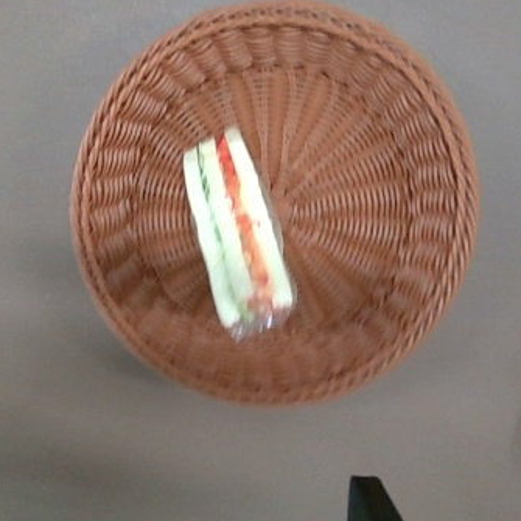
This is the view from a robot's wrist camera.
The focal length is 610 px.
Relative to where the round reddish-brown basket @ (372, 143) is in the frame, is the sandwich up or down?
down
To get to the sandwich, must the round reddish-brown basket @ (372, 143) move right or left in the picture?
left
